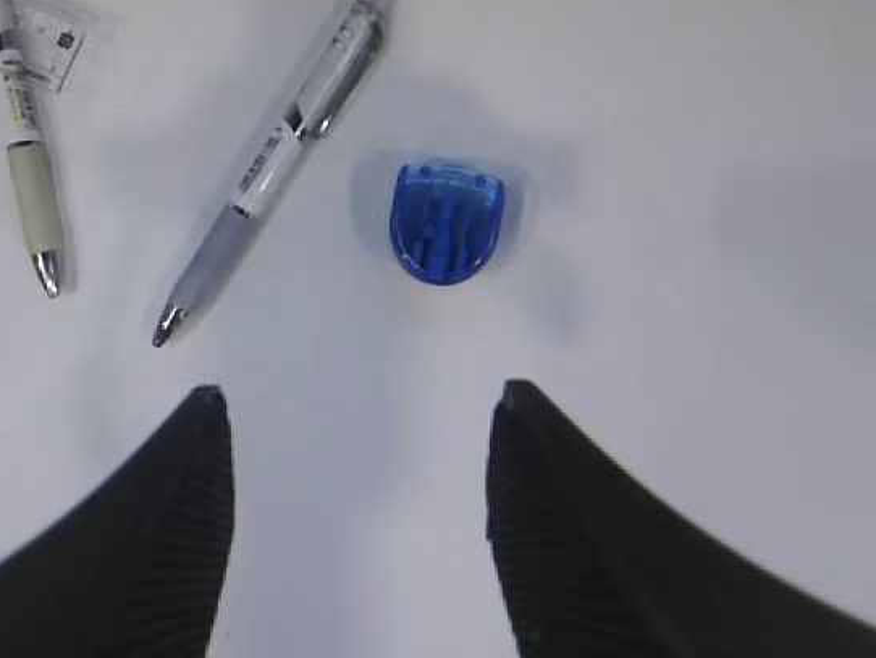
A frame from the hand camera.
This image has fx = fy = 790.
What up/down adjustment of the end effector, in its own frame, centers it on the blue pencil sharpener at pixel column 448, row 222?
down 29 mm
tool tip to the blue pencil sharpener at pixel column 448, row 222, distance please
145 mm
